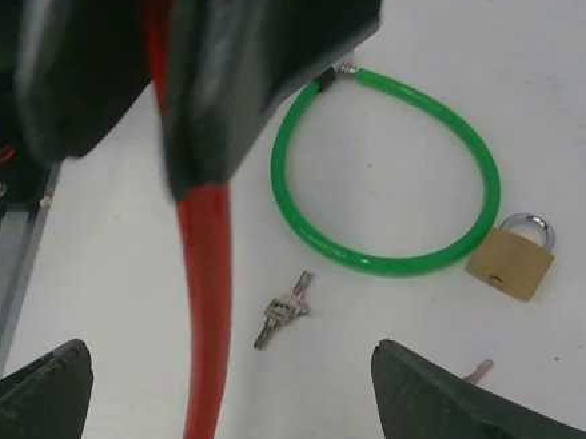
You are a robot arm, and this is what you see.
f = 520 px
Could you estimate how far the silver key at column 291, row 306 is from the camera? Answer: 37.0 centimetres
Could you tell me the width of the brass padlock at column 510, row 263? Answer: 4.6 centimetres
